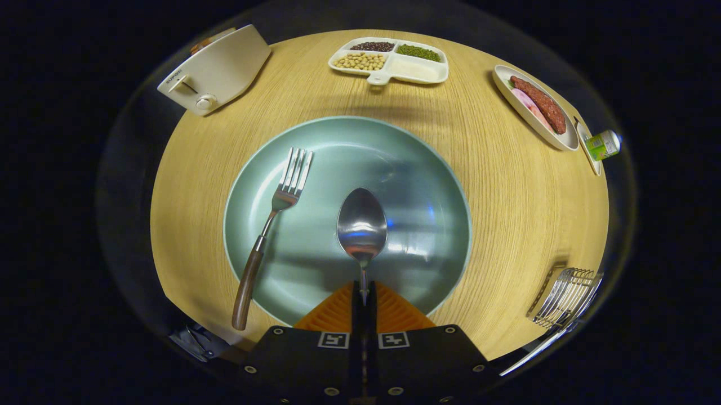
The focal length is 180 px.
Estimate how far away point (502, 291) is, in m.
0.149
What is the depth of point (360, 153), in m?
0.157
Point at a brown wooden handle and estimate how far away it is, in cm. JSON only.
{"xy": [244, 296], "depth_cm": 11.7}
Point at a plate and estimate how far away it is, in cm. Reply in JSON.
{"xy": [372, 156], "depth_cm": 15.6}
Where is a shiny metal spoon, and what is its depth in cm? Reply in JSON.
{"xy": [361, 217], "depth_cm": 14.5}
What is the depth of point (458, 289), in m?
0.154
